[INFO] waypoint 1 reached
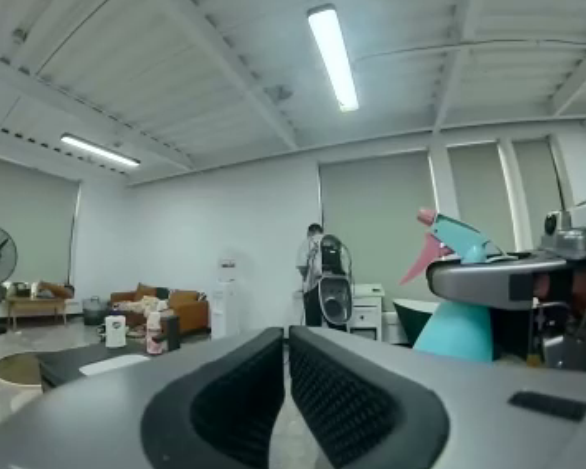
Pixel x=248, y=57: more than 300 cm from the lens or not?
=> no
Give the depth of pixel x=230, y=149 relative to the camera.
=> About 365 cm.
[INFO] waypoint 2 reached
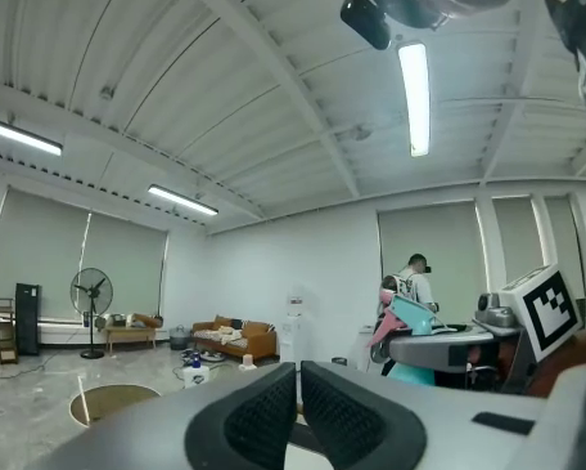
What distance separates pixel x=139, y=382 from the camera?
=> 153 cm.
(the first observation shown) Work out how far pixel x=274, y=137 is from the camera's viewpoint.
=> Close to 337 cm.
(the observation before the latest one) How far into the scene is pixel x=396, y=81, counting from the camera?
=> Depth: 217 cm.
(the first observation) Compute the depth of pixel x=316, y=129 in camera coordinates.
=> Close to 319 cm.
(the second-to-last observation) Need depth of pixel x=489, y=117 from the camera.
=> I'd say 247 cm.
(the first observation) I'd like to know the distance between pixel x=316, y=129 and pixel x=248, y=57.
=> Estimated: 157 cm.
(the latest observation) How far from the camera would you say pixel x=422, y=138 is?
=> Depth: 152 cm.
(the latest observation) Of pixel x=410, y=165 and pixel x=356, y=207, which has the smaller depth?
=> Should be pixel x=410, y=165.
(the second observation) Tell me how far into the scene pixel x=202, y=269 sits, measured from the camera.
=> About 450 cm.
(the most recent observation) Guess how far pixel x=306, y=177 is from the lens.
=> It's about 284 cm away.
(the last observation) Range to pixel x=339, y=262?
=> Depth: 299 cm.
